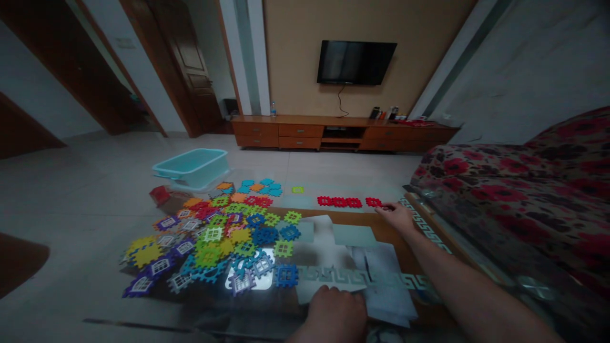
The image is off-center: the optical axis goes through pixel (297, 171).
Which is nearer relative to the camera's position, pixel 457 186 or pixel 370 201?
pixel 370 201

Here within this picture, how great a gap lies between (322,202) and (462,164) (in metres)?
0.910

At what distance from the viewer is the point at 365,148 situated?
1.889 metres

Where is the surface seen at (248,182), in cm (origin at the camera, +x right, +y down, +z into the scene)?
(-22.3, 6.8, 67.6)

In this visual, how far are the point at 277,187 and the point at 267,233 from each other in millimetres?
251

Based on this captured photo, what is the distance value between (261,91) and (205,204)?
1.772 meters

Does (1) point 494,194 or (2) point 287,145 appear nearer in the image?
(1) point 494,194

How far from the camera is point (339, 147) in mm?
1925

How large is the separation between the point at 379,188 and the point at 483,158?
798 mm

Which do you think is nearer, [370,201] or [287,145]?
[370,201]

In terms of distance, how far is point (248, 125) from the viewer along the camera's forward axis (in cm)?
163.8

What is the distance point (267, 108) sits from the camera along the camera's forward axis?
72.51 inches

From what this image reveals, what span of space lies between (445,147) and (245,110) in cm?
203.5

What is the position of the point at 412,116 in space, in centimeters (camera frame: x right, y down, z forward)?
(147.4, -90.6, 187.1)

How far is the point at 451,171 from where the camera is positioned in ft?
2.842

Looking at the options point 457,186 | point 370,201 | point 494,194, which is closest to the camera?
point 370,201

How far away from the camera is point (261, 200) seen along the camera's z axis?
56.2cm

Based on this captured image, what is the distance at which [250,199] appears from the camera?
56.2cm

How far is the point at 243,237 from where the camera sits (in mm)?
411

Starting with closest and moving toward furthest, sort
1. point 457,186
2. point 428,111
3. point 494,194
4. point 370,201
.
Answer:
point 370,201
point 494,194
point 457,186
point 428,111

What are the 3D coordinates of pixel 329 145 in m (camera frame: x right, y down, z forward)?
(0.419, -0.436, 1.893)

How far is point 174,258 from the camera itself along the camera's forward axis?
0.367m

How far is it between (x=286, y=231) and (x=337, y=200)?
0.801 feet
